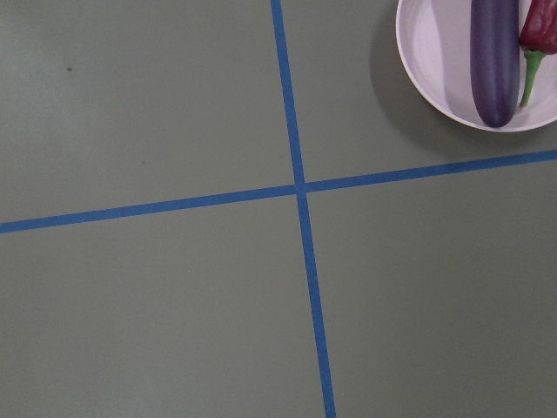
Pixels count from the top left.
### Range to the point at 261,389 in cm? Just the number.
39.3

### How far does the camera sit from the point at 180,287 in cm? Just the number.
40.1

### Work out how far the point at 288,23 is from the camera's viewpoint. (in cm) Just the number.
41.1

